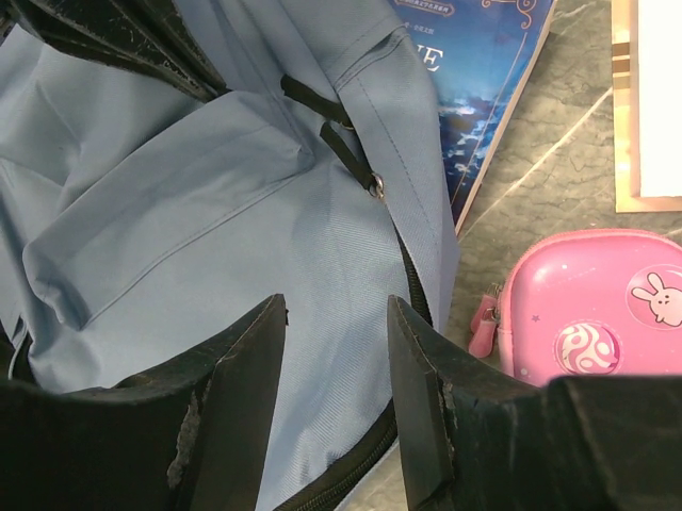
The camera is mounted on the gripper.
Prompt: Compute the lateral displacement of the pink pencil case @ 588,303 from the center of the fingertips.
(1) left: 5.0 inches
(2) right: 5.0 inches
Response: (2)

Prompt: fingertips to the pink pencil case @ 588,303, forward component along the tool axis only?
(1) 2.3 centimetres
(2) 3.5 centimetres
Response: (2)

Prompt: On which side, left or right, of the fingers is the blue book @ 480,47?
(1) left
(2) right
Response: (2)

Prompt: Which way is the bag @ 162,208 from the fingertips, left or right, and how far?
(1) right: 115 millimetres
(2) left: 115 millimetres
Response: (2)

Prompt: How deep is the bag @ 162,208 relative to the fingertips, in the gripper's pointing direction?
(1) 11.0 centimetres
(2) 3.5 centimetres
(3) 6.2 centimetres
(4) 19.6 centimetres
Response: (1)

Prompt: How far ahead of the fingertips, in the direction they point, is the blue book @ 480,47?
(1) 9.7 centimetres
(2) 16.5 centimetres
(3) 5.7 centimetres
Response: (2)

